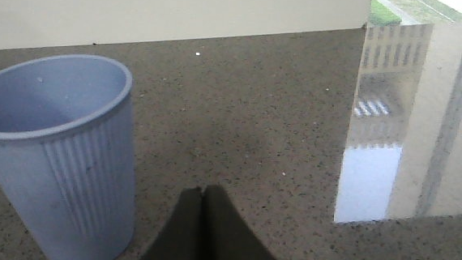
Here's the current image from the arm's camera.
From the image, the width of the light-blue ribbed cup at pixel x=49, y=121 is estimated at 7 centimetres.
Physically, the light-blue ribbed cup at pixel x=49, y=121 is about 12 centimetres in length.
